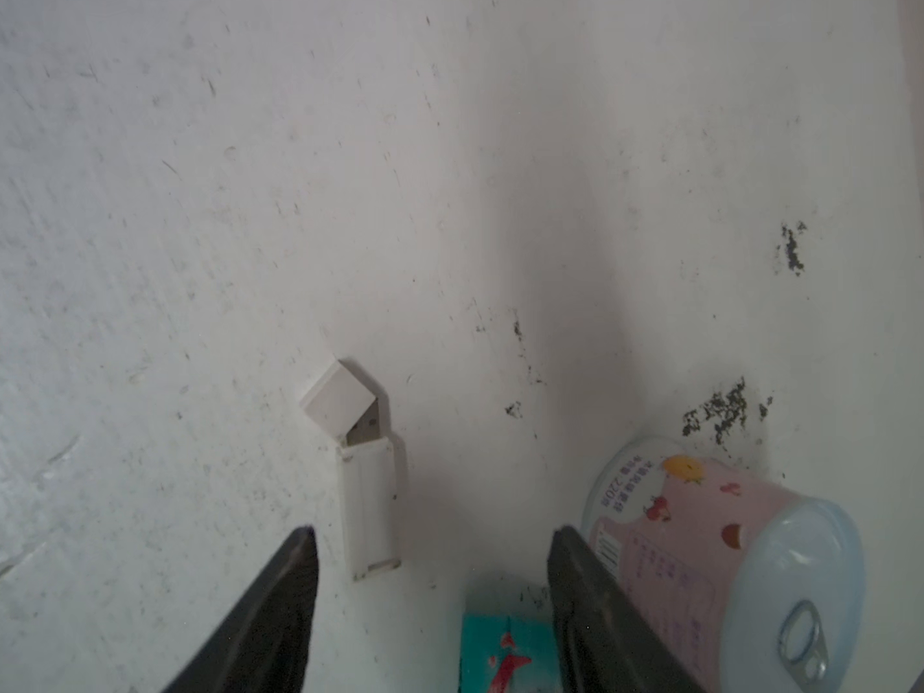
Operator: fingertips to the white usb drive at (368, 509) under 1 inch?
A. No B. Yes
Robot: A
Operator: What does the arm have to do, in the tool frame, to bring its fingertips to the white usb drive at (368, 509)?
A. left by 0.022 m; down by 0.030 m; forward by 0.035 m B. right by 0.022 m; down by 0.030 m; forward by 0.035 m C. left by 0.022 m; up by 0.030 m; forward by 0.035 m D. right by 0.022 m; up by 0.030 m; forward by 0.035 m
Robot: A
